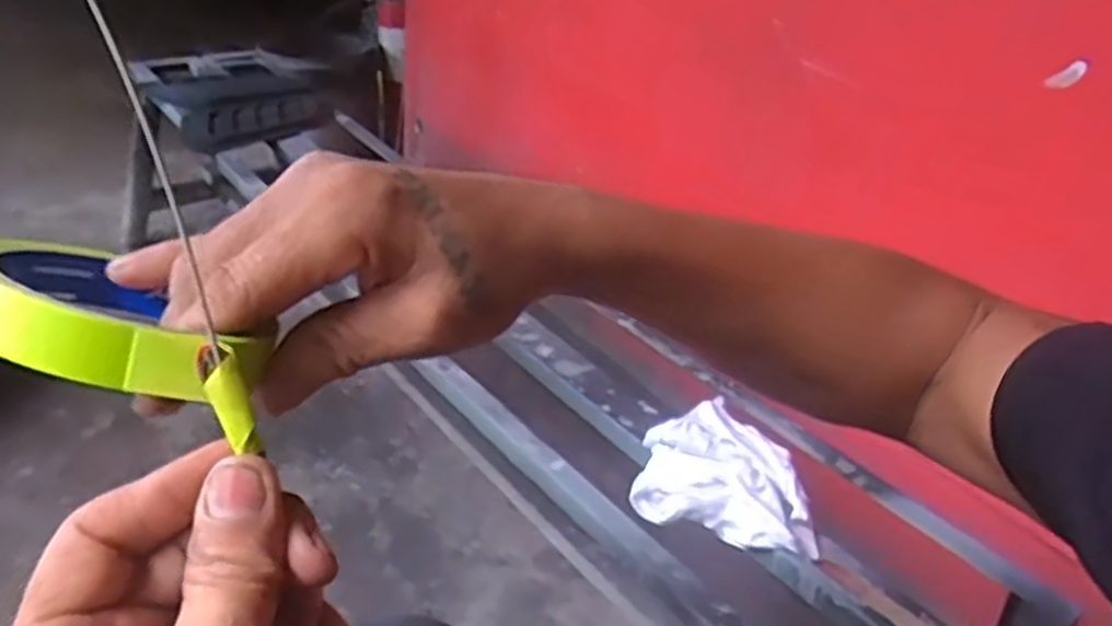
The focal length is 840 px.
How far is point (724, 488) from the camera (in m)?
0.715
